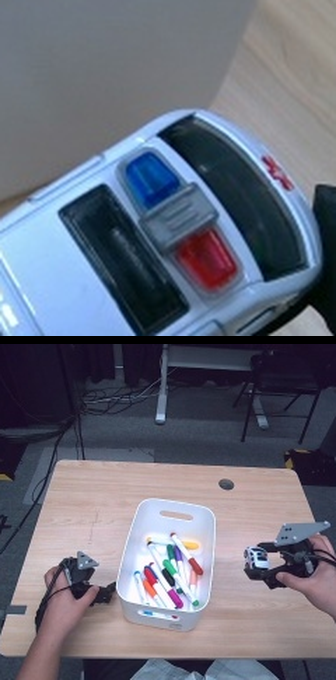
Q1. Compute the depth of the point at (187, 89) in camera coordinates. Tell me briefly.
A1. It's roughly 24.8 cm from the lens.

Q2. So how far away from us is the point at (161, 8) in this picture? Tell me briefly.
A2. 18.2 cm, roughly.

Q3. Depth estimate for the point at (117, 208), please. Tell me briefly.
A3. It's roughly 8.1 cm from the lens.

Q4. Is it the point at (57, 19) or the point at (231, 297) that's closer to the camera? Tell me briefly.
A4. The point at (231, 297) is the nearer one.

